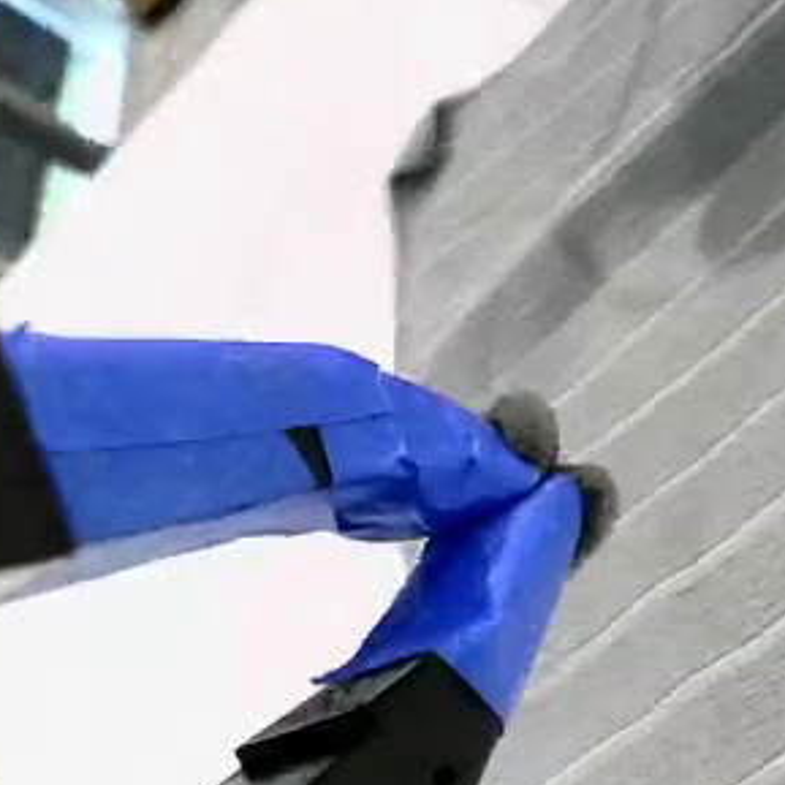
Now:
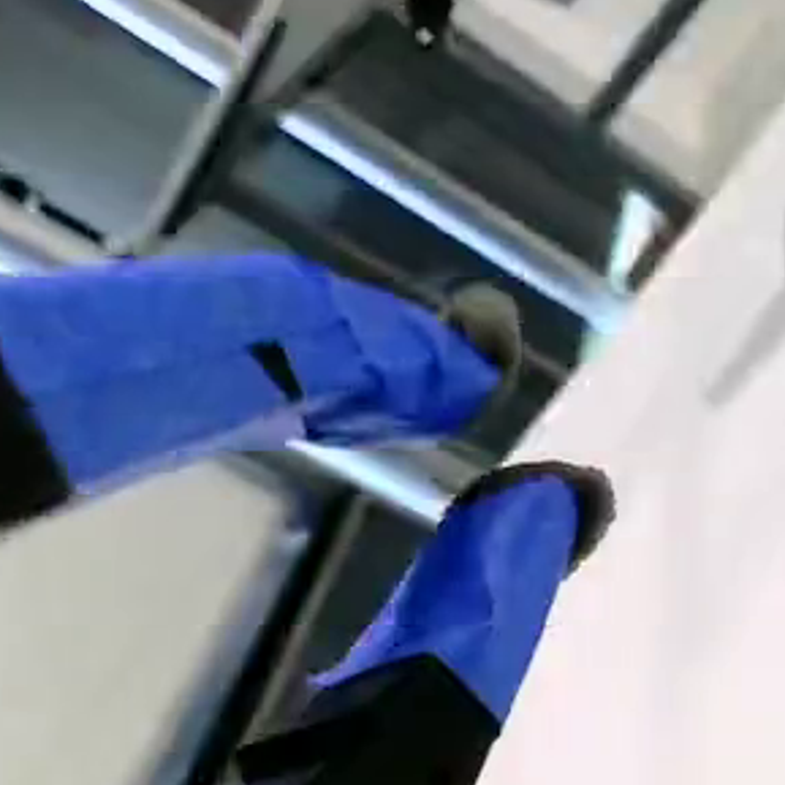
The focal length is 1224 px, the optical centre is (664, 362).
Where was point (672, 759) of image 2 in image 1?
[305, 644]
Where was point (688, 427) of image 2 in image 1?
[295, 285]
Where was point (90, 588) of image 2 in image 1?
out of view
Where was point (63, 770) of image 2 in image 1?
out of view
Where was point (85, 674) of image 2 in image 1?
out of view
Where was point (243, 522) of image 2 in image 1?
out of view
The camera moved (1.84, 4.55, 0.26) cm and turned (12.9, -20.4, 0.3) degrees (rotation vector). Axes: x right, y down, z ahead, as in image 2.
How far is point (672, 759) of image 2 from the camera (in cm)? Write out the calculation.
Same point in image 1: (305, 644)
Lens distortion: small
Corrected for the turn = (305, 644) rotated by (-12.9, 20.4, -0.3) degrees = (744, 941)
Shift in y = 941 - 759 = 182 px
Pixels from centre = 941 - 362 = 579 px
Depth = (focal length × move down - pixels from centre × move ahead) / shift = (1224 × 4.55 - 579 × 0.26) / 182 = (5569.2 - 150.54) / 182 = 5418.66 / 182 = 29.8 cm
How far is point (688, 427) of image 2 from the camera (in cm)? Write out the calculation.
Same point in image 1: (295, 285)
Lens distortion: small
Corrected for the turn = (295, 285) rotated by (-12.9, 20.4, -0.3) degrees = (742, 564)
Shift in y = 564 - 427 = 137 px
Pixels from centre = 564 - 362 = 202 px
Depth = (focal length × move down - pixels from centre × move ahead) / shift = (1224 × 4.55 - 202 × 0.26) / 137 = (5569.2 - 52.52) / 137 = 5516.68 / 137 = 40.3 cm
